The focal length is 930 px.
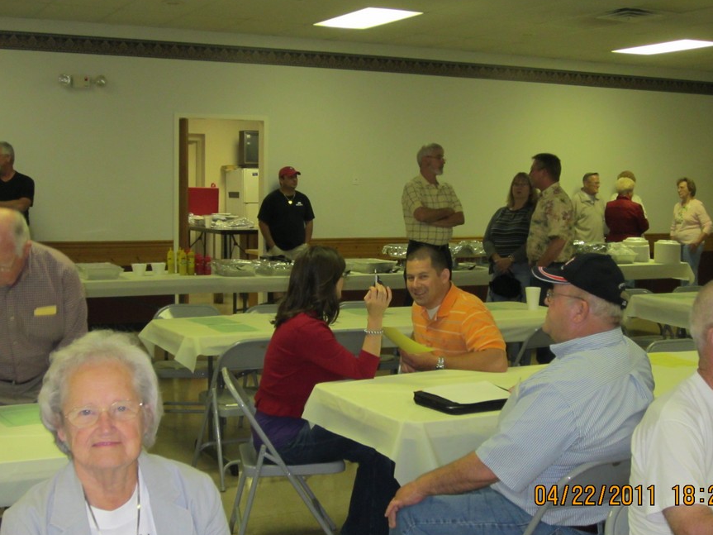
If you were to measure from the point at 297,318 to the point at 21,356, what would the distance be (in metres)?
1.04

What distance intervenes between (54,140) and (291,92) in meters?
2.57

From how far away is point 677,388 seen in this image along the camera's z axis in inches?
86.9

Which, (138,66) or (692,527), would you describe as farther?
(138,66)

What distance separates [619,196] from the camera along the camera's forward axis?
11.2 m

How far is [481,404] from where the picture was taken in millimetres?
3132

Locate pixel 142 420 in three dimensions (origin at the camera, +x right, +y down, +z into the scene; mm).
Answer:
(-443, 316, 1935)

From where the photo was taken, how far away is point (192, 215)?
13.9 metres

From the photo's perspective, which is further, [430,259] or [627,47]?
[627,47]

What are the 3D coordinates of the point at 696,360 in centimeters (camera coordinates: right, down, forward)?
(154, 42, 419)

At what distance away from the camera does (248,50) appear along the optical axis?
9.99 m

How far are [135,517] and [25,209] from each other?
290 inches

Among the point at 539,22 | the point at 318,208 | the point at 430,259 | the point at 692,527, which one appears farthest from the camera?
the point at 318,208

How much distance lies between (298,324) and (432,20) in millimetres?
5904

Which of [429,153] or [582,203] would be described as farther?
[582,203]

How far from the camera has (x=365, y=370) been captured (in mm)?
3682

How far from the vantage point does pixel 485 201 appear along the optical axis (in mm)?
11338

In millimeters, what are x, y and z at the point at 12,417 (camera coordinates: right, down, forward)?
(-1085, 475, 2960)

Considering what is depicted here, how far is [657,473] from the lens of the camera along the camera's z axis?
81.9 inches

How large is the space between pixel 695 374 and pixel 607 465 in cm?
37

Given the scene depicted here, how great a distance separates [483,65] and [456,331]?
7816 millimetres

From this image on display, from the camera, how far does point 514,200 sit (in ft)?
24.5

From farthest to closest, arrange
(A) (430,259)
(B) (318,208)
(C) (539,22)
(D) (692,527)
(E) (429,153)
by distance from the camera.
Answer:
(B) (318,208) > (C) (539,22) > (E) (429,153) > (A) (430,259) > (D) (692,527)
